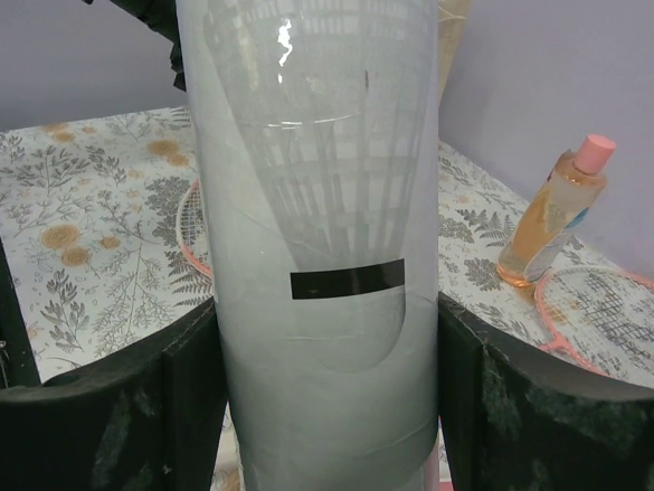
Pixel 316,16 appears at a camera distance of 8.2 cm.
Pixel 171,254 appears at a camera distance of 51.2 cm.
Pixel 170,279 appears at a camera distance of 48.7 cm.
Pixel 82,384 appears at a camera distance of 7.3 cm.
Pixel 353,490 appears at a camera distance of 10.5 cm.
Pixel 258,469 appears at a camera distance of 11.1 cm.
